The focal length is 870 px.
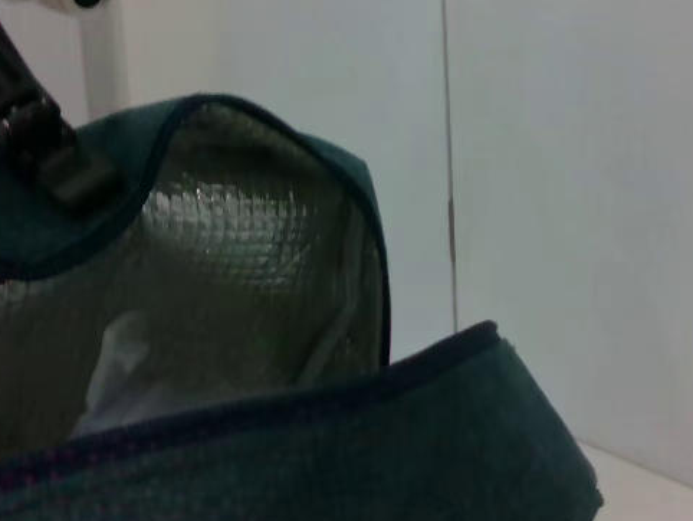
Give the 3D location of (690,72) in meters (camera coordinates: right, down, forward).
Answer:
(0.175, -0.095, 0.435)

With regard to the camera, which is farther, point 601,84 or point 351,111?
point 351,111

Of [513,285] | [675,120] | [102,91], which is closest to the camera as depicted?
[675,120]

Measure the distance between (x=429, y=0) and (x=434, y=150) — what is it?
10.1cm

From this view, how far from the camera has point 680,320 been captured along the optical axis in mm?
469

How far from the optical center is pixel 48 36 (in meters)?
1.182

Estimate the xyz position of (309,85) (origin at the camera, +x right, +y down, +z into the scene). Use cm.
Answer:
(-3.0, -14.4, 71.9)

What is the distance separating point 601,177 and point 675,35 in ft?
0.295

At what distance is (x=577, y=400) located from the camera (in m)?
0.541

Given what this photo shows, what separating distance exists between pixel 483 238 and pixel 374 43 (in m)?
0.172

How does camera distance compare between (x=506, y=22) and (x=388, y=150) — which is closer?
(x=506, y=22)

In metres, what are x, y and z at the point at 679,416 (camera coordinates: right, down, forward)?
(0.186, 0.087, 0.482)

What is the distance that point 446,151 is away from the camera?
597 millimetres

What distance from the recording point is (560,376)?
550 mm

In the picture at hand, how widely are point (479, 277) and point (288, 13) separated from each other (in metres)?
0.293

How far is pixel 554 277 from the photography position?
1.763 ft

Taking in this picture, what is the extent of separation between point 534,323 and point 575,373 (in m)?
0.043

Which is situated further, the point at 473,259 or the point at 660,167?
the point at 473,259

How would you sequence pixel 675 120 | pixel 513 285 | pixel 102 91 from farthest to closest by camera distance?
pixel 102 91, pixel 513 285, pixel 675 120

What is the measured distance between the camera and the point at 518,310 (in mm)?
569

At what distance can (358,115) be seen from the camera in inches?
26.37

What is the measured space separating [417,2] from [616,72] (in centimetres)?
17.3

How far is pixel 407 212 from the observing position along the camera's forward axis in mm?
643
